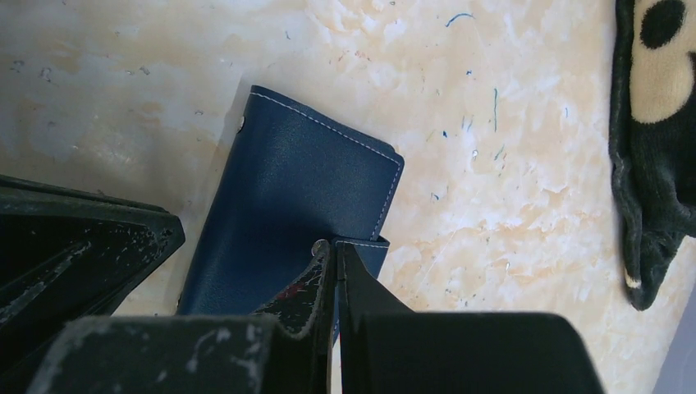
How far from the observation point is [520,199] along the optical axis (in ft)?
0.75

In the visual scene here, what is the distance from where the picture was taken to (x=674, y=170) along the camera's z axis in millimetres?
249

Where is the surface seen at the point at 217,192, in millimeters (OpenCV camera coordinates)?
(-53, -3, 143)

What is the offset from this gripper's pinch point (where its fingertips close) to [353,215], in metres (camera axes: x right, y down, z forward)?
(0.006, -0.013, 0.013)

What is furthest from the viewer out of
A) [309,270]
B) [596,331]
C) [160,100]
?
[596,331]

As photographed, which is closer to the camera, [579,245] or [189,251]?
[189,251]

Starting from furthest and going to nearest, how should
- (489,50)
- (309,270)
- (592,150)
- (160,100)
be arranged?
(592,150)
(489,50)
(160,100)
(309,270)

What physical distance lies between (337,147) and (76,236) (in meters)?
0.10

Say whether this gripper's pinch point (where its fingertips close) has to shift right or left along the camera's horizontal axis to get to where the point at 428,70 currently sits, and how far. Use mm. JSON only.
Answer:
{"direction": "right", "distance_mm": 45}

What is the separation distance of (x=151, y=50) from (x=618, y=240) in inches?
13.89

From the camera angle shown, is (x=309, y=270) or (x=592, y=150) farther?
(x=592, y=150)

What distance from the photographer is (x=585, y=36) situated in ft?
0.74

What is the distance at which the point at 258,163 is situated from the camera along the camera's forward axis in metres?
0.14

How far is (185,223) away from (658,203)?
1.048 feet

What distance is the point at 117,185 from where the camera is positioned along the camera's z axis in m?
0.13

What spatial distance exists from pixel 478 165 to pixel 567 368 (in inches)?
7.39

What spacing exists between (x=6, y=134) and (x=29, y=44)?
2.9cm

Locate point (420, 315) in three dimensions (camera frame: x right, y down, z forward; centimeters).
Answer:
(0.7, 1.1, 3.4)

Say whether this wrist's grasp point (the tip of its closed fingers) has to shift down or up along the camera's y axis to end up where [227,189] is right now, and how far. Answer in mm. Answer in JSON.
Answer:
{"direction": "up", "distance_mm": 24}

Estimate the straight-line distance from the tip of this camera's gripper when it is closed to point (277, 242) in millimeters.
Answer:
26

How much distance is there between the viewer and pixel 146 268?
12.0 centimetres

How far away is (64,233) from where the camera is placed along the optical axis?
0.295ft

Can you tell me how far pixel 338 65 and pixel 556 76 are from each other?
15.2cm

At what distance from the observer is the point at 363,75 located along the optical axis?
163mm

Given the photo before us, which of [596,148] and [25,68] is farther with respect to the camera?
[596,148]

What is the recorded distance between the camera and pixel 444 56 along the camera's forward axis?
7.14 inches

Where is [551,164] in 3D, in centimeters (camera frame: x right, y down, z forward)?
(13.6, -2.3, 23.6)
